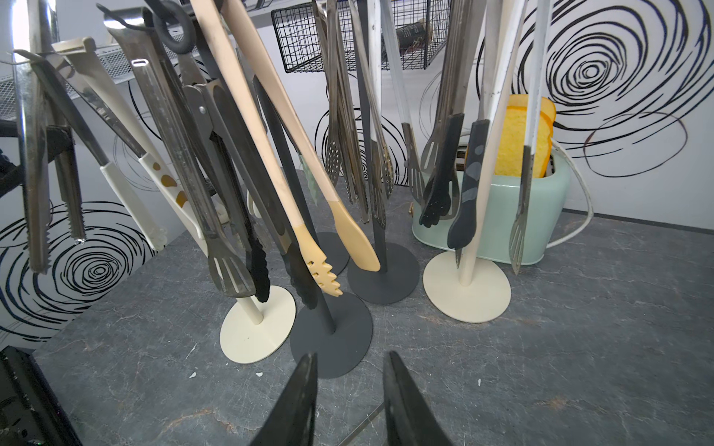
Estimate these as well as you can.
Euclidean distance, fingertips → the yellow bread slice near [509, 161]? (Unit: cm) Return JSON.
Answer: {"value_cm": 39.5}
